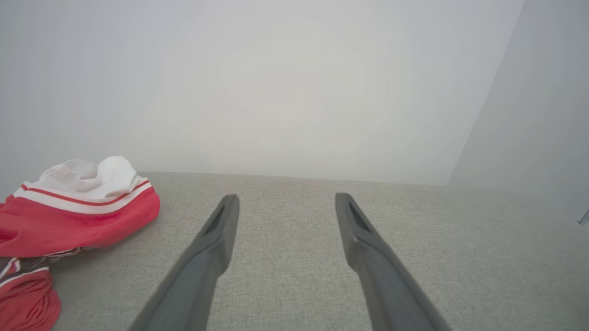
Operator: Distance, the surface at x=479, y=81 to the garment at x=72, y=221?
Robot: Taking depth into account, the surface at x=479, y=81 and the garment at x=72, y=221 are 91.0 cm apart.
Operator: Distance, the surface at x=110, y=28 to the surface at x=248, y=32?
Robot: Taking depth into account, the surface at x=110, y=28 and the surface at x=248, y=32 are 26.5 cm apart.
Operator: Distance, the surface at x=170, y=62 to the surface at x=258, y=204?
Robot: Taking depth into account, the surface at x=170, y=62 and the surface at x=258, y=204 are 36.4 cm apart.
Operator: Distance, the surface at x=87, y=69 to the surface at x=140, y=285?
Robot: Taking depth into account, the surface at x=87, y=69 and the surface at x=140, y=285 are 46.4 cm apart.
